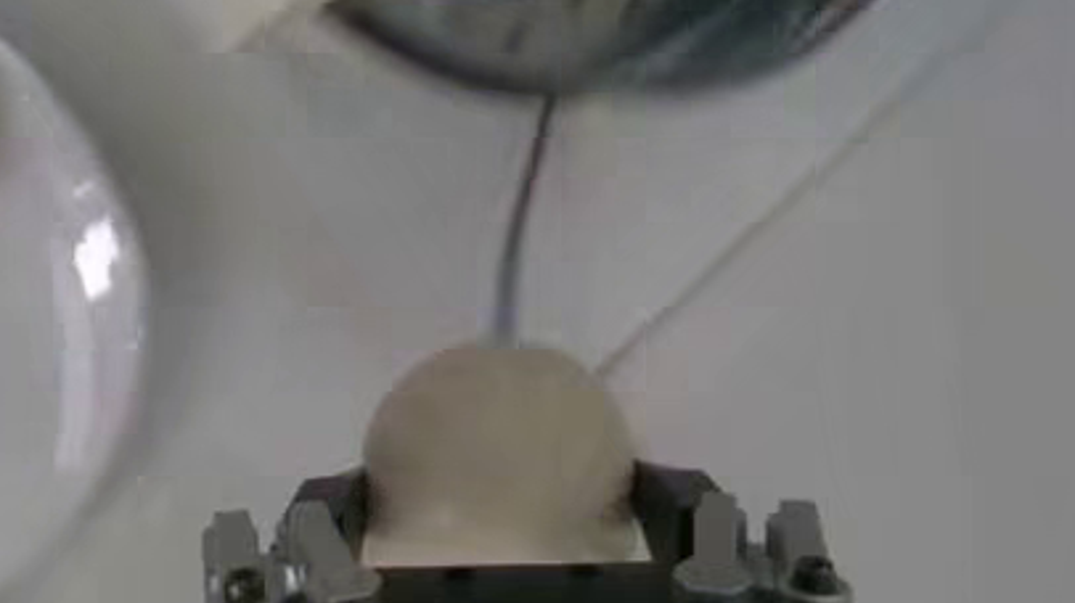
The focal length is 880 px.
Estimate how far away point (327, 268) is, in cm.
47.9
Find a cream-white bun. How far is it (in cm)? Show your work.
Position in the image: (496, 445)
Edges: (364, 456), (636, 456)
Size in pixels = 636 - 364 = 272 px
Real size ~ 7.5 cm
Depth = focal length * real size / size in pixels = 880 * 7.5 / 272 = 24.3 cm
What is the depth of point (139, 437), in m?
0.454
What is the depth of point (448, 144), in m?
0.496
